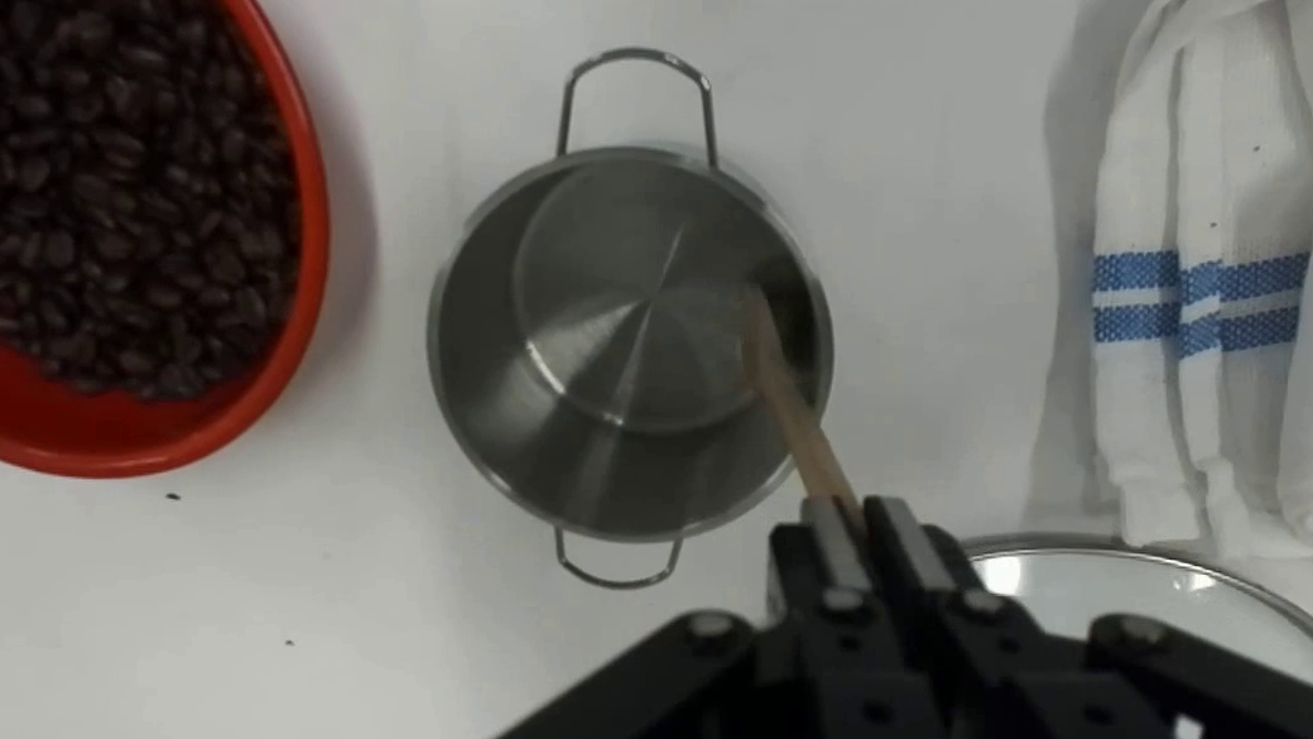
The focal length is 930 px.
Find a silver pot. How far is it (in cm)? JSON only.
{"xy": [595, 486], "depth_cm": 25.3}
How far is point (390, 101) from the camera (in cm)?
26.4
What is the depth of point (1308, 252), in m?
0.241
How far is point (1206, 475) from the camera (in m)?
0.259
